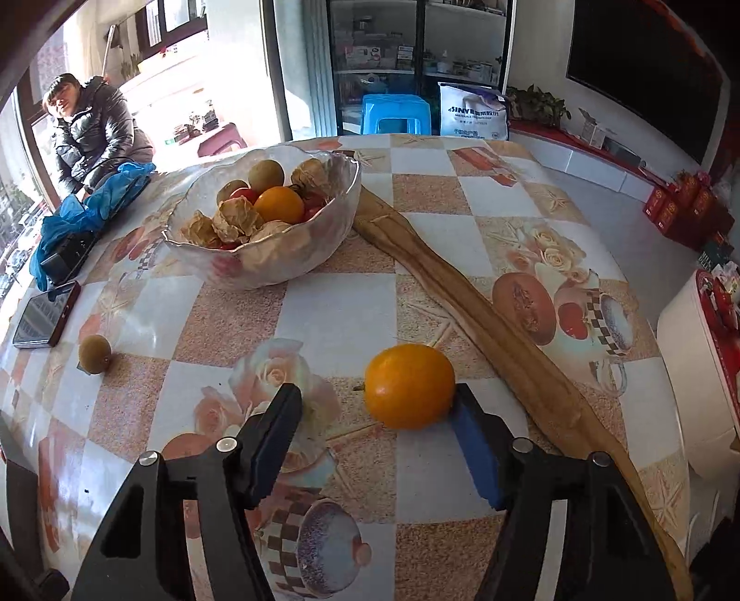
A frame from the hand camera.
What is the distance between the camera and the point at (492, 235)?
A) 19 centimetres
B) 34 centimetres
-> A
Distance of the point at (535, 119) from the lens?
A) 125 centimetres
B) 216 centimetres
-> A
How far from the camera would you say the point at (303, 273) is?
A) 26 centimetres
B) 15 centimetres
C) 9 centimetres
-> B
